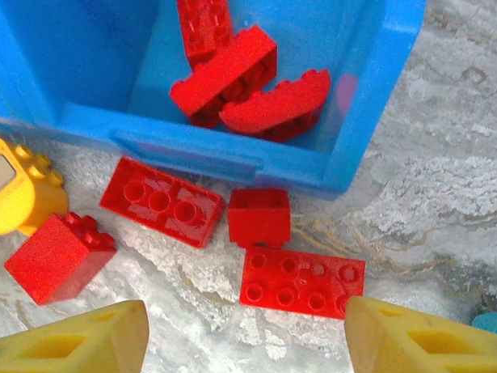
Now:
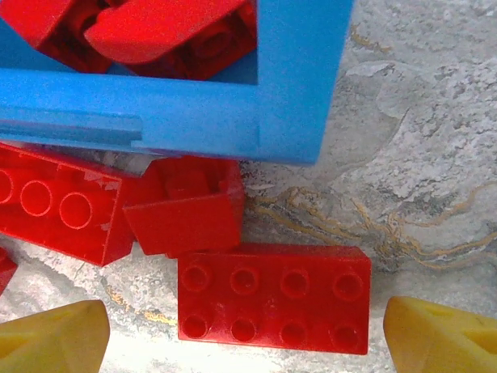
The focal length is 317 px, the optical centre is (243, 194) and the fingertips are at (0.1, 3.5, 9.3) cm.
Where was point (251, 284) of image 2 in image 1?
[293, 269]
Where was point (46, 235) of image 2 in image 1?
[161, 225]
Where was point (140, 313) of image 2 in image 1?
[202, 293]
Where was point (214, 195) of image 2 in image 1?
[282, 209]
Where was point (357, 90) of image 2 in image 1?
[360, 164]
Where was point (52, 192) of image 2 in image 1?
[171, 200]
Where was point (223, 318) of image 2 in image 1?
[273, 289]
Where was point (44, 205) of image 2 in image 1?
[164, 207]
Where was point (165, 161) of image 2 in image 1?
[242, 189]
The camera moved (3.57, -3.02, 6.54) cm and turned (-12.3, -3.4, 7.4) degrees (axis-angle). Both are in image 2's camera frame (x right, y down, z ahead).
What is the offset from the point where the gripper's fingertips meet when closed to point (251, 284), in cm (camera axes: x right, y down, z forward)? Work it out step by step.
Match in image 1: (293, 269)
Lens distortion: small
With the camera's turn undone = (293, 269) rotated by (12.3, 3.4, -7.4) degrees = (316, 192)
Disparity in y = 192 − 284 = -92 px
Pixels from centre = 192 − 194 = -2 px
Depth = (focal length × move down − pixels from centre × move ahead) / disparity = (317 × (-3.02) − (-2) × 6.54) / (-92) = (-957.34 − (-13.08)) / (-92) = -944.26 / (-92) = 10.3 cm
Right of the camera = (x − centre x) × depth / focal length = (251 − 243) × 10.3 / 317 = 0.3 cm
Down from the camera = (y − centre y) × depth / focal length = (284 − 194) × 10.3 / 317 = 2.9 cm
From the fingertips = (right, down, depth) − fingertips = (0.3, 2.9, 10.3) − (0.1, 3.5, 9.3) = (0.2, -0.6, 1.0) cm
Between the fingers? maybe
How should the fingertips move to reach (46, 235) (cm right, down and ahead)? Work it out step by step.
Match in image 1: (161, 225)
Lens distortion: small
With the camera's turn undone = (161, 225) rotated by (12.3, 3.4, -7.4) degrees = (181, 166)
Disparity in x = 181 − 46 = 135 px
Pixels from centre = 181 − 243 = -62 px
Depth = (focal length × move right − pixels from centre × move ahead) / disparity = (317 × 3.57 − (-62) × 6.54) / 135 = (1131.69 − (-405.48)) / 135 = 1537.17 / 135 = 11.4 cm
Right of the camera = (x − centre x) × depth / focal length = (46 − 243) × 11.4 / 317 = -7.1 cm
Down from the camera = (y − centre y) × depth / focal length = (235 − 194) × 11.4 / 317 = 1.5 cm
From the fingertips = (right, down, depth) − fingertips = (-7.1, 1.5, 11.4) − (0.1, 3.5, 9.3) = (-7.2, -2.0, 2.1) cm
Between the fingers? no
